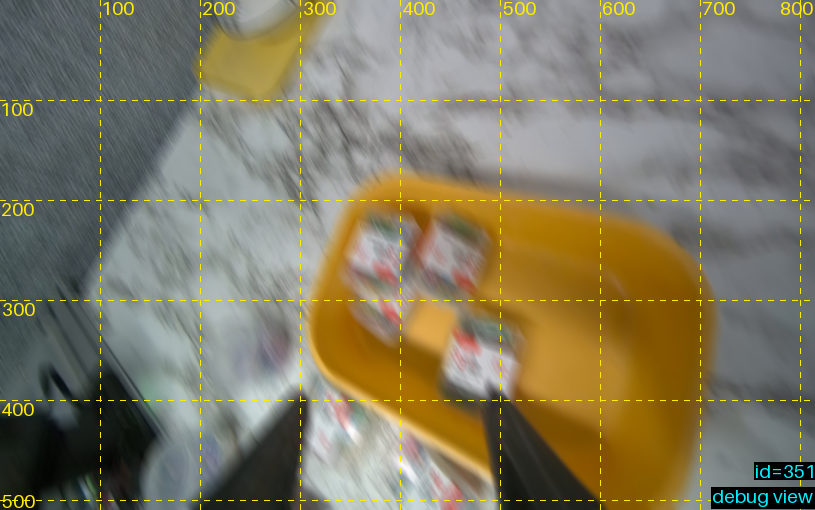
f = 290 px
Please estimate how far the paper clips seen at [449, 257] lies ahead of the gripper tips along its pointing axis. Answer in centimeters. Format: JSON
{"value_cm": 14.5}
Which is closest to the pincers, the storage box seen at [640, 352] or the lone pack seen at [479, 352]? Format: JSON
{"value": "lone pack"}
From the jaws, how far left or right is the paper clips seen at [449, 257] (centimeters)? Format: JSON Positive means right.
{"right_cm": 4.2}
